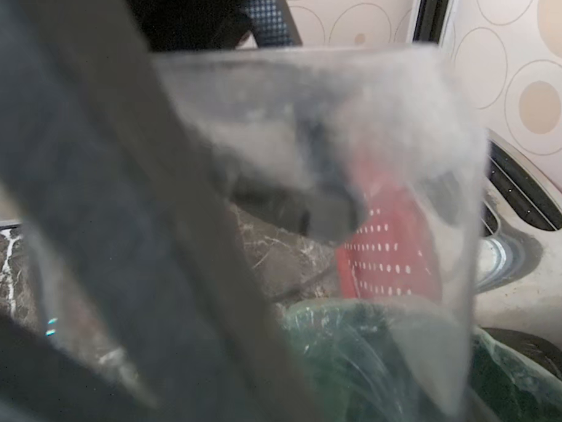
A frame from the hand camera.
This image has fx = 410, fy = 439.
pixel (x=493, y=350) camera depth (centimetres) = 20.7
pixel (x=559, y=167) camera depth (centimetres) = 47.2
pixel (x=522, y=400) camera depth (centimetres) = 20.4
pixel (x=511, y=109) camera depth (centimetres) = 52.2
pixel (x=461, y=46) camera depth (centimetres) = 58.4
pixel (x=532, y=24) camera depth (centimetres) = 46.6
